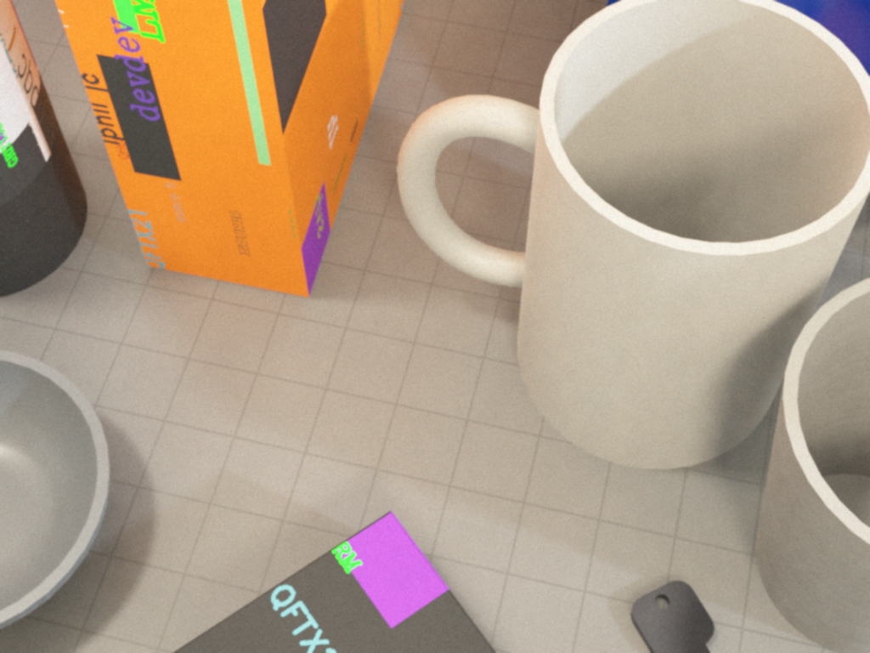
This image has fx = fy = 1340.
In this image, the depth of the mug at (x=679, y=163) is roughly 37 centimetres.
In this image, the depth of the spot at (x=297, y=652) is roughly 32 centimetres.
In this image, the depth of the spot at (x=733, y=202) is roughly 38 centimetres.
